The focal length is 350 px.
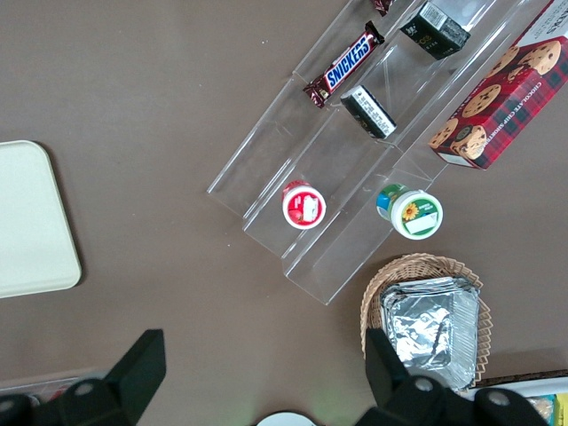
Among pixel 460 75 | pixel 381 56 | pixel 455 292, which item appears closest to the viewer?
pixel 460 75

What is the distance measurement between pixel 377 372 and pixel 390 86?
0.531 meters

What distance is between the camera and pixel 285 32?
0.548m

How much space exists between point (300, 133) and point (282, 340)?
384 millimetres

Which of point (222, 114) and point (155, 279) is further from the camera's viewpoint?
point (155, 279)

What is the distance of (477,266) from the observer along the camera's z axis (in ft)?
2.158

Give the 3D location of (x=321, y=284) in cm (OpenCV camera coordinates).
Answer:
(5.1, 11.7, 55.7)

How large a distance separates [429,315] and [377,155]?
0.960ft

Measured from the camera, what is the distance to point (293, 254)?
0.552 metres

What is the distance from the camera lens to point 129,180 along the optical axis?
0.586 m

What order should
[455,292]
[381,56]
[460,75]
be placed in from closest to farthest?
[460,75] → [381,56] → [455,292]

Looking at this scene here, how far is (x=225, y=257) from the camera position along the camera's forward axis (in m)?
0.625

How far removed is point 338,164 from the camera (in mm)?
598

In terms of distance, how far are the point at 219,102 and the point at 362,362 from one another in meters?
0.548

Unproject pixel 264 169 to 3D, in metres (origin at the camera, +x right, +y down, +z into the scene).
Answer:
(-0.043, -0.070, 0.593)

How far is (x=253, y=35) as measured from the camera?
1.789 feet

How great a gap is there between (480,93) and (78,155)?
23.10 inches

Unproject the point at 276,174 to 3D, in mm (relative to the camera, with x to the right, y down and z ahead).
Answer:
(-22, -60, 593)

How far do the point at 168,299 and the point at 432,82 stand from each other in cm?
58.1

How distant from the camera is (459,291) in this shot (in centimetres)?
60.1

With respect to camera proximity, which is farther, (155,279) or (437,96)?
(155,279)

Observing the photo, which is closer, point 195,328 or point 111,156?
point 111,156

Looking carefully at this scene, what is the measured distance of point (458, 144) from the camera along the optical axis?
0.381 meters
